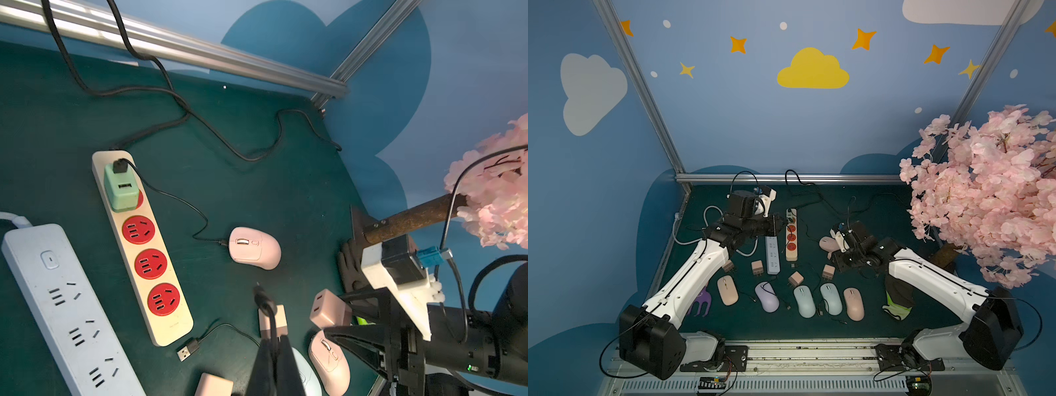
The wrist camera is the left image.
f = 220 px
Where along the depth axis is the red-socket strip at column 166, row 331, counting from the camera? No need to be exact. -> 26 cm.
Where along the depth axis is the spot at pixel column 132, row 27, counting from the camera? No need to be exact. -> 35 cm.
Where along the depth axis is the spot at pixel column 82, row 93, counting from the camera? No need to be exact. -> 35 cm.
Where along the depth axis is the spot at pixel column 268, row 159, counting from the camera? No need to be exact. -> 52 cm.
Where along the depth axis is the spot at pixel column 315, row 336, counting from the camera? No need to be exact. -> 38 cm.
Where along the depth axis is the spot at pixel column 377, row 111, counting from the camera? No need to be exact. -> 66 cm.
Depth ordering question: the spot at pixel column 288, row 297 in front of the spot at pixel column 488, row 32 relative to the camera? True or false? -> True.
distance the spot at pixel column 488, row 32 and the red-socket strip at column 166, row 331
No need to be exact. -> 80 cm.
